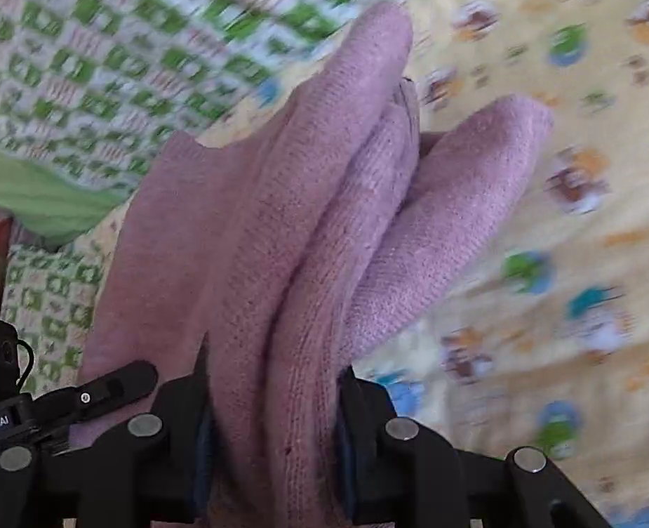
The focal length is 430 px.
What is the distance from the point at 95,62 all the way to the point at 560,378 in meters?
0.44

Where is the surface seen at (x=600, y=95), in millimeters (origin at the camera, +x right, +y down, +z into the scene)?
(129, -73, 156)

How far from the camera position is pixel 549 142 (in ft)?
0.58

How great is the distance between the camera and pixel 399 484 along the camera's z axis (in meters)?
0.07

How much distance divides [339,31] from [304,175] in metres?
0.26

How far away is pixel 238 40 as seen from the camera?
1.039 feet

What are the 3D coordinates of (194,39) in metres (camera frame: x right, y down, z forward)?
(-0.106, -0.189, 0.316)

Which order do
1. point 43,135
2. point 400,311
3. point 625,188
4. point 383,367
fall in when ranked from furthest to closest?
point 43,135 > point 383,367 > point 625,188 > point 400,311

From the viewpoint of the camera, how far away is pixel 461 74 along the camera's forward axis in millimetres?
226

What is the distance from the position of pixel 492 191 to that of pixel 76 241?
2.415ft

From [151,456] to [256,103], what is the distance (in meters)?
0.33

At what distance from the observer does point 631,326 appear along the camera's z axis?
0.14 meters

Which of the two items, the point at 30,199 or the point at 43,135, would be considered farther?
the point at 30,199

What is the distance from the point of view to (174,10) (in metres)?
0.28

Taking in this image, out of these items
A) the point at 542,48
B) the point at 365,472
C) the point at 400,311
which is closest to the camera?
the point at 365,472

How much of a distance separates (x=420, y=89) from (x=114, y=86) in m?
0.31

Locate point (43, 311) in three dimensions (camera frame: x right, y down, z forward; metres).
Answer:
(-0.449, 0.085, 0.586)

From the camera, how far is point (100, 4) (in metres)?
0.27

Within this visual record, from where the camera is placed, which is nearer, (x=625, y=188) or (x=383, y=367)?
(x=625, y=188)

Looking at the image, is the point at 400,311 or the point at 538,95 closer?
the point at 400,311

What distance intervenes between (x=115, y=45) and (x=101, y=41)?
1.4 centimetres

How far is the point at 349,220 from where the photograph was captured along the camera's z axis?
9.2 cm

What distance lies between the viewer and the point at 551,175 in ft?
0.58
